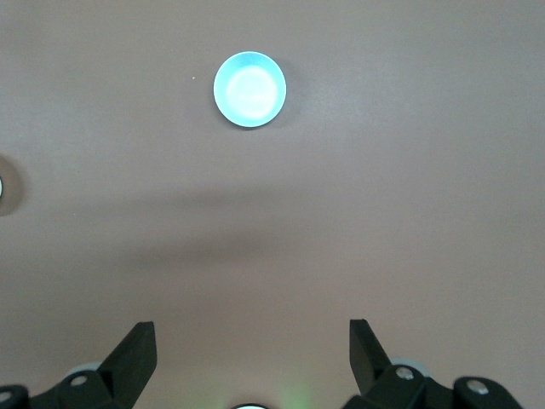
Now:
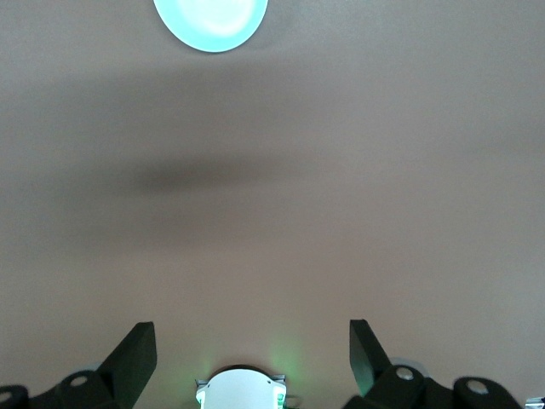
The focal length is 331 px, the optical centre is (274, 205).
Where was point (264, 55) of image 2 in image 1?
[281, 132]
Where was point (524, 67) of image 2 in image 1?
[462, 140]
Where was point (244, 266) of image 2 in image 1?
[261, 297]
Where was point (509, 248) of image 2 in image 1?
[485, 284]
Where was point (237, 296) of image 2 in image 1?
[253, 327]
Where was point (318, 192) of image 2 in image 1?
[321, 232]
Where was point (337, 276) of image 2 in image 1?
[340, 309]
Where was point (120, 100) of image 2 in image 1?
[180, 160]
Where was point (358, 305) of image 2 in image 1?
hidden
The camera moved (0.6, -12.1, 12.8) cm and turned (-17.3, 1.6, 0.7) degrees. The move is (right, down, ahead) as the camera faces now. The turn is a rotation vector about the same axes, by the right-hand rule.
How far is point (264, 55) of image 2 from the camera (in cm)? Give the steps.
Same point in image 1: (281, 132)
Lens distortion: small
Without the rotation = (281, 132) rotated by (17.3, -1.6, -0.7) degrees = (270, 16)
Parallax in y = 16 − 55 = -39 px
Pixels from centre = 16 − 205 = -189 px
Depth = (focal length × move down − pixels from centre × move ahead) ÷ parallax = (331 × (-12.1) − (-189) × 12.8) ÷ (-39) = (-4005.1 − (-2419.2)) ÷ (-39) = -1585.9 ÷ (-39) = 40.7 cm
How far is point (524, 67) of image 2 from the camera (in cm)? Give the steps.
Same point in image 1: (462, 140)
Lens distortion: small
Without the rotation = (462, 140) rotated by (17.3, -1.6, -0.7) degrees = (469, 25)
Parallax in x = 469 − 524 = -55 px
Pixels from centre = 469 − 274 = 195 px
Depth = (focal length × move right − pixels from centre × move ahead) ÷ parallax = (331 × 0.6 − 195 × 12.8) ÷ (-55) = (198.6 − 2496) ÷ (-55) = -2297.4 ÷ (-55) = 41.8 cm
